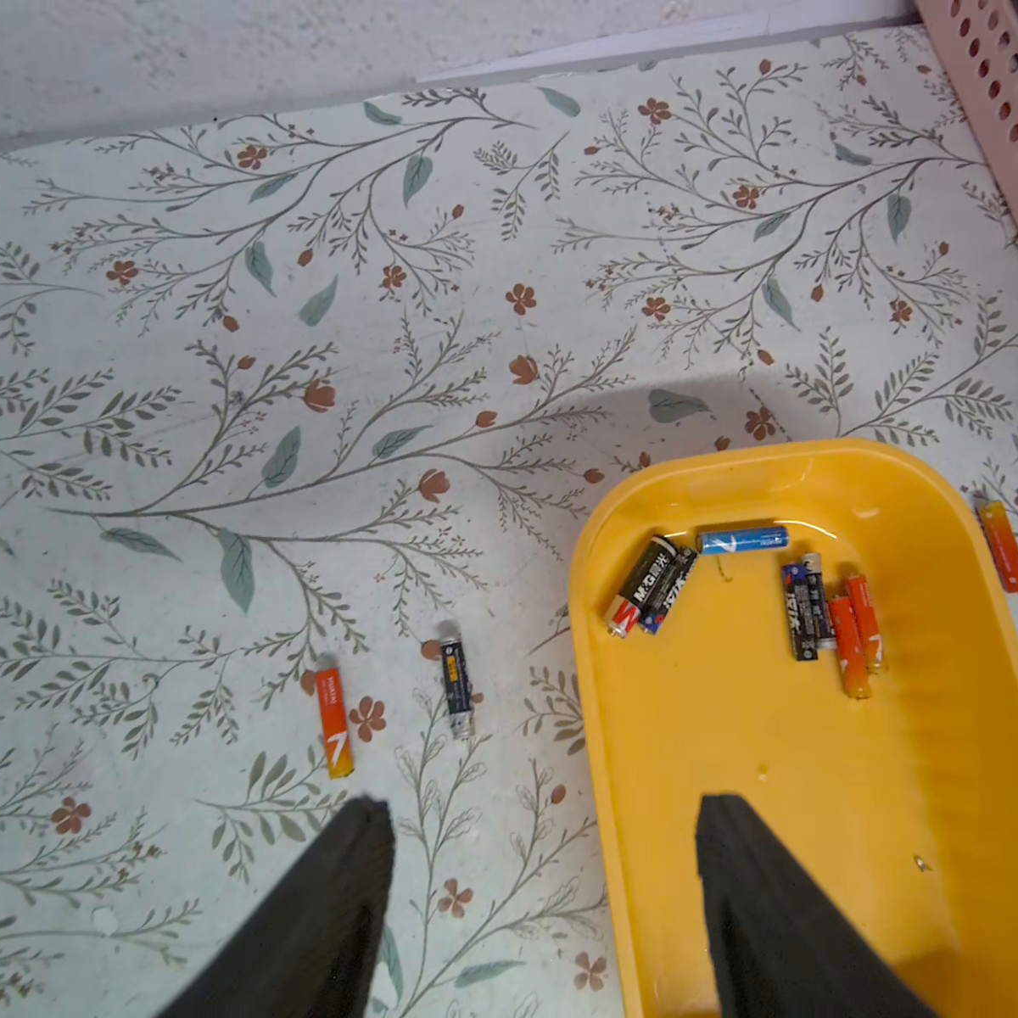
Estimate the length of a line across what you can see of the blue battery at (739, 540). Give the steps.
True span ≈ 4.2 cm
Edge pixels: (699, 544), (787, 536)
Span in pixels = √((787 - 699)² + (544 - 536)²) = 88 px
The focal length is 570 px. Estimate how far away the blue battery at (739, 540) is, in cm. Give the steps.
Distance from the camera = focal length · true span / span in pixels = 570 · 4.2 / 88 = 27.2 cm
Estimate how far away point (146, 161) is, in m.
0.315
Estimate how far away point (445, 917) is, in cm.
8.3
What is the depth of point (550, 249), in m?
0.315
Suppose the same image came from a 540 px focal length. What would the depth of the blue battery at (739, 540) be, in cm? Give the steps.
Distance from the camera = focal length · true span / span in pixels = 540 · 4.2 / 88 = 25.8 cm
